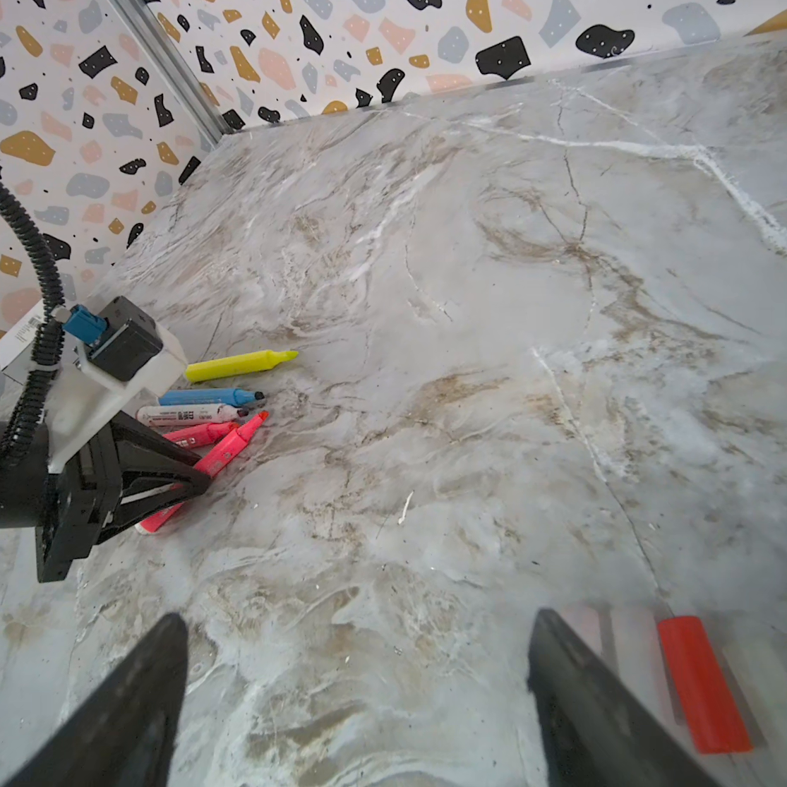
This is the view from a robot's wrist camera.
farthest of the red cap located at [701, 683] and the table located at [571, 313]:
table
